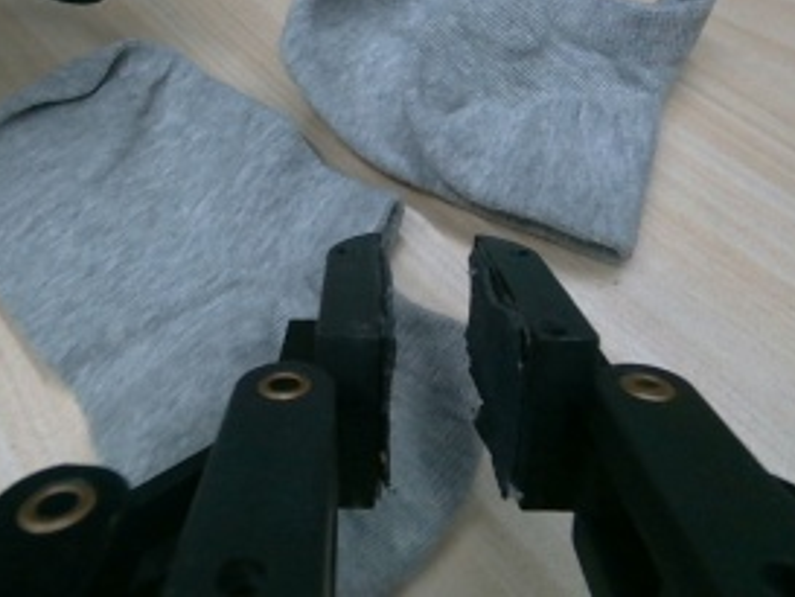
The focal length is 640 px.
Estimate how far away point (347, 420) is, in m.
0.072
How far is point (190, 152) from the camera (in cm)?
16.2
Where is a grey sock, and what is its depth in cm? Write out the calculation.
Pixel: (487, 74)
Edges: (296, 1), (656, 119)
Size in the image = sqrt((656 - 296)^2 + (119 - 1)^2) = 379 px
True size: about 9.2 cm
Depth = focal length * true size / size in the image = 640 * 9.2 / 379 = 15.5 cm
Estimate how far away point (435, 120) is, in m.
0.151
